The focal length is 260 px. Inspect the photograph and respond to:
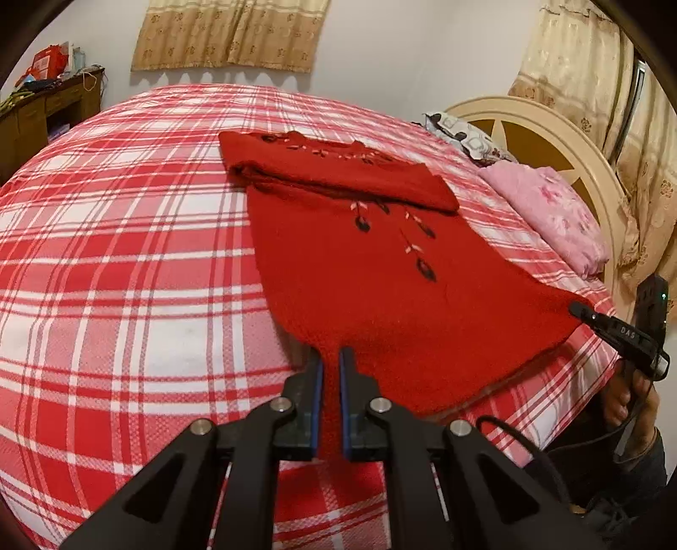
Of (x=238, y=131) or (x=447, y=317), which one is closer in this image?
(x=447, y=317)

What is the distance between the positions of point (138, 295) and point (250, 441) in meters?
0.138

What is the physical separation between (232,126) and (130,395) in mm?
458

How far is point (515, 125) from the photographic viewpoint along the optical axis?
2.811 ft

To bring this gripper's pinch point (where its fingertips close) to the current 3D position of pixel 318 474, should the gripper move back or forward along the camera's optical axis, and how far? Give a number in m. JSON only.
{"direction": "back", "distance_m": 0.023}

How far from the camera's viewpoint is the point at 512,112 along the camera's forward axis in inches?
33.34

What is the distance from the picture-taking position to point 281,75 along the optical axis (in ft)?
4.454

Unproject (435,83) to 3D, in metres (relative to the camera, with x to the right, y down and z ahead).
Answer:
(0.774, -1.518, 1.344)

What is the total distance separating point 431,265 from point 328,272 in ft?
0.370

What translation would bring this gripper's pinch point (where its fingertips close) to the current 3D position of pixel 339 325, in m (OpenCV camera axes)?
(0.006, -0.011, 0.033)

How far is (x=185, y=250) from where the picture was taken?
0.175 meters

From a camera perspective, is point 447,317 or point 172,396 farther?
point 447,317

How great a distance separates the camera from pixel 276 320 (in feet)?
0.511

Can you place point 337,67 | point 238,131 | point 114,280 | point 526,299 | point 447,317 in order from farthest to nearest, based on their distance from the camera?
point 337,67, point 238,131, point 526,299, point 447,317, point 114,280

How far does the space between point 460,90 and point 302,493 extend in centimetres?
192.9

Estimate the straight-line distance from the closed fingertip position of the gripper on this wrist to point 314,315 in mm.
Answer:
40

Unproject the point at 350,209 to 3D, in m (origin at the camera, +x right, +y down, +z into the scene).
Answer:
(0.021, -0.084, 0.266)

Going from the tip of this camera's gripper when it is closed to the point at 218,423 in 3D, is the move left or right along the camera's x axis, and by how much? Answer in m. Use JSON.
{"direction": "left", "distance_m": 0.058}

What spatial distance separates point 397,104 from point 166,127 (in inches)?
79.09

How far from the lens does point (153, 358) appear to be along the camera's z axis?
4.72 inches

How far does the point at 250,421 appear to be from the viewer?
69mm

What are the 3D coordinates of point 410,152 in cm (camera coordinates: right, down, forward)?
(20.1, -34.5, 57.0)

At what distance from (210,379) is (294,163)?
0.264m

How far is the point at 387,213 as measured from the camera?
28.6 cm

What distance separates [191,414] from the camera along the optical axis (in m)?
0.110

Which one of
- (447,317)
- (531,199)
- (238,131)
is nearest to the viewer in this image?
(447,317)

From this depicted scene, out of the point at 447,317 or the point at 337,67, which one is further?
the point at 337,67
